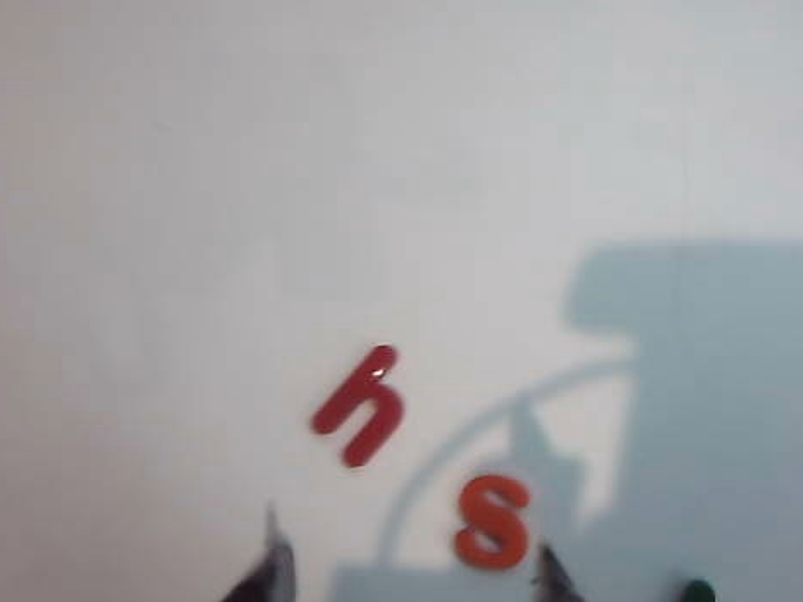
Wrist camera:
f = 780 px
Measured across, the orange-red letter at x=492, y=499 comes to 16 millimeters.
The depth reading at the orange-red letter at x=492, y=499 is 218 millimeters.
